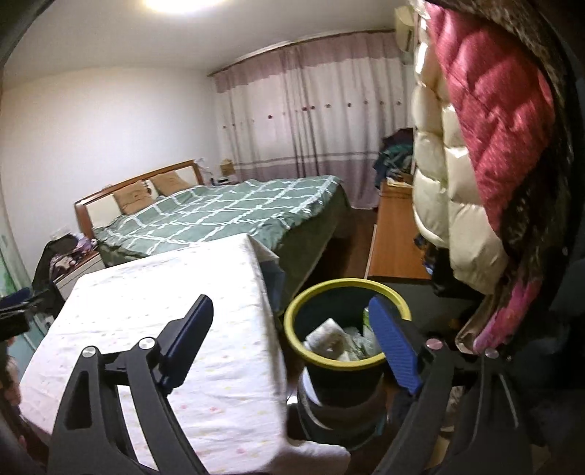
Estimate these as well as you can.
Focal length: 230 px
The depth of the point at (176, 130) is 2691mm.
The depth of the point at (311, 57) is 2341mm.
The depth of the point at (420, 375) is 63mm.
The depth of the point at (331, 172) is 2945mm.
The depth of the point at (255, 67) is 2676mm.
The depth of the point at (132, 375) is 54mm.
